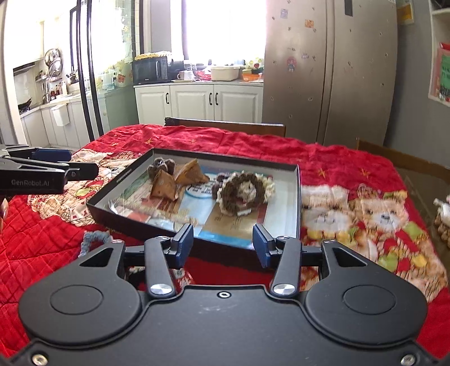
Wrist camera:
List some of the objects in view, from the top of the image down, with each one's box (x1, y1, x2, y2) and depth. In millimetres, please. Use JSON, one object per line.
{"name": "stainless steel refrigerator", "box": [262, 0, 397, 148], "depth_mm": 1046}
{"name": "black microwave", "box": [132, 56, 169, 85], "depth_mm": 1814}
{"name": "white plastic container", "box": [211, 65, 240, 81], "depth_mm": 1717}
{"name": "white cabinet", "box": [170, 84, 214, 120], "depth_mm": 1845}
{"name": "white cabinet", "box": [135, 85, 172, 125], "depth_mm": 1965}
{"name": "white cabinet", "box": [214, 85, 263, 123], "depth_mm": 1736}
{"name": "white cabinet", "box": [68, 101, 90, 147], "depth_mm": 2154}
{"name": "white plastic container", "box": [51, 103, 70, 127], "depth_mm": 2088}
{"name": "white cabinet", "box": [41, 103, 86, 150], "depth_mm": 2424}
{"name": "wooden chair", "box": [165, 117, 286, 137], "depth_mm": 649}
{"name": "black shallow box", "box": [87, 149, 301, 270], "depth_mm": 239}
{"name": "brown triangular object", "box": [175, 159, 210, 186], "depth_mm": 373}
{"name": "brown triangular object", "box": [150, 170, 177, 201], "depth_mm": 337}
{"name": "brown fuzzy scrunchie", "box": [221, 173, 266, 215], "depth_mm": 317}
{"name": "blue scrunchie", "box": [78, 231, 111, 258], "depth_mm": 252}

